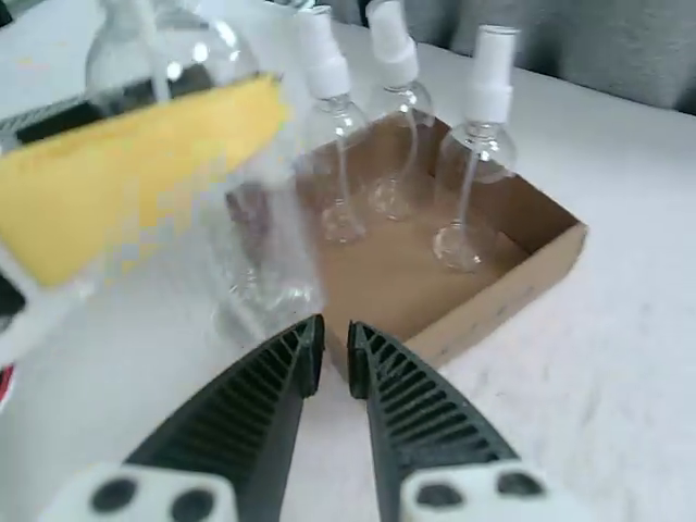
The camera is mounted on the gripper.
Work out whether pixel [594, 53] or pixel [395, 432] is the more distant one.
pixel [594, 53]
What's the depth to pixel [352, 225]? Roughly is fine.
37 cm
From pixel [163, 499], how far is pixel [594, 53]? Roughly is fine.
50 cm
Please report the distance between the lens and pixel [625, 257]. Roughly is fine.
36 cm
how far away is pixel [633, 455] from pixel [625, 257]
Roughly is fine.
15 cm
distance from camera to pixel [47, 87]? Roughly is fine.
52 cm
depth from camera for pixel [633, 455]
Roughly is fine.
27 cm
